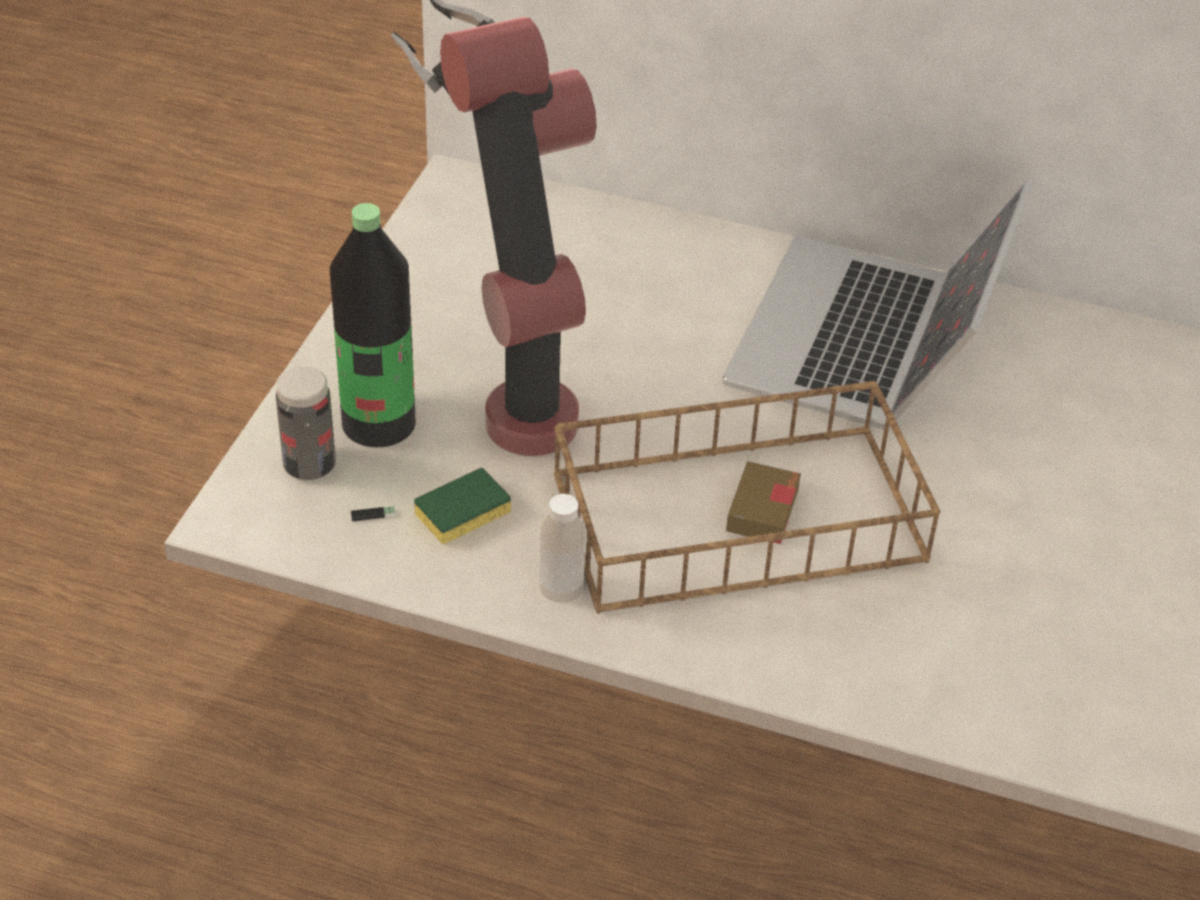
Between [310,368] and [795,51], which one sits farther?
[795,51]

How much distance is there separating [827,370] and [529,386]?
0.39 m

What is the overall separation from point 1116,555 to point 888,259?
1.813ft

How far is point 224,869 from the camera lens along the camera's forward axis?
2.61 m

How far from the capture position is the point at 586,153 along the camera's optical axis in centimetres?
265.1

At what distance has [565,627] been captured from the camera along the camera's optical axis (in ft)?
6.95

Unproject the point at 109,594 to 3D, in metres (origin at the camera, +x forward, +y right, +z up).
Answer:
(2.955, -0.736, -0.217)

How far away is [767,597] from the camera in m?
2.16

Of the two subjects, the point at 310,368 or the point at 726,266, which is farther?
the point at 726,266

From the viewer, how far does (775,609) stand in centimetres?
214.6

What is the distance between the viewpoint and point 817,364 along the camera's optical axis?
2423 millimetres

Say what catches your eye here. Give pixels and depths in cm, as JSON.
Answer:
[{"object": "jar", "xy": [305, 423], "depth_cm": 219.7}, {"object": "bottle", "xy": [373, 334], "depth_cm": 218.9}]

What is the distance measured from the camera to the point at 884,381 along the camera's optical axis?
240.3 cm

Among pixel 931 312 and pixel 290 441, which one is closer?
pixel 290 441

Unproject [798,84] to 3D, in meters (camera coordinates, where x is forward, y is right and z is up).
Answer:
(2.471, 0.249, 0.459)

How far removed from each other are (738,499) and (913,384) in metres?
0.27

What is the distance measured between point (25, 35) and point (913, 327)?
2.33 metres

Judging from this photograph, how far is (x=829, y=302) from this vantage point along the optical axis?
2.51 meters
